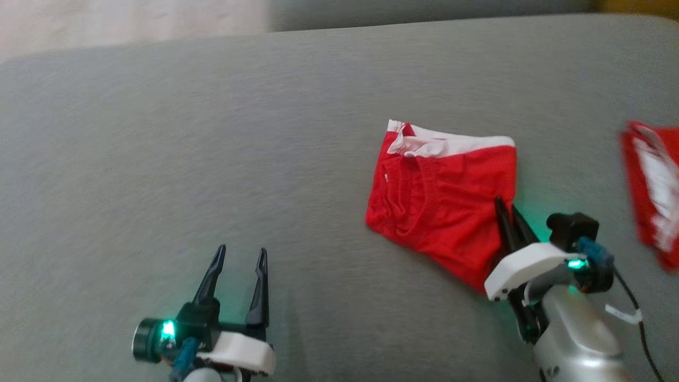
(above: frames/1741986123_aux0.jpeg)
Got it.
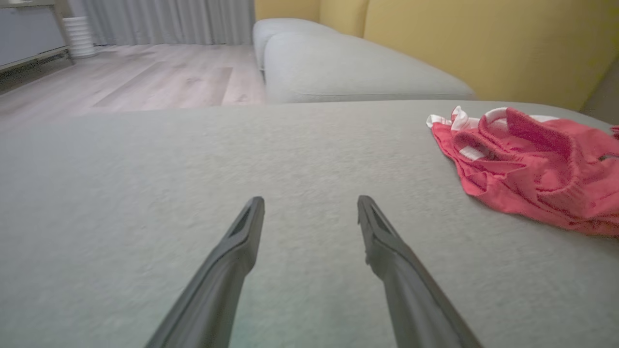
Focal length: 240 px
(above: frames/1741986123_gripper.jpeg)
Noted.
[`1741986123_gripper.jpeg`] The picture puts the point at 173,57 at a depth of 2333 millimeters.
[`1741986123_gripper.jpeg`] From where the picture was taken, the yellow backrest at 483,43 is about 656 millimeters away.
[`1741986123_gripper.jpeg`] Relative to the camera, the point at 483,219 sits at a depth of 174 millimeters.
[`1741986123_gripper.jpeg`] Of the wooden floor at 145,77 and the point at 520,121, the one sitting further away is the wooden floor at 145,77.
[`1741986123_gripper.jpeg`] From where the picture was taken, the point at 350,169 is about 212 millimeters away.
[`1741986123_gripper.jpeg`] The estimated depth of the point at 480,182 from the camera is 192 millimeters.
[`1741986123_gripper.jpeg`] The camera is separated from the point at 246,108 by 336 millimeters.
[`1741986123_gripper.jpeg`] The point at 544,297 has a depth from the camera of 134 millimeters.
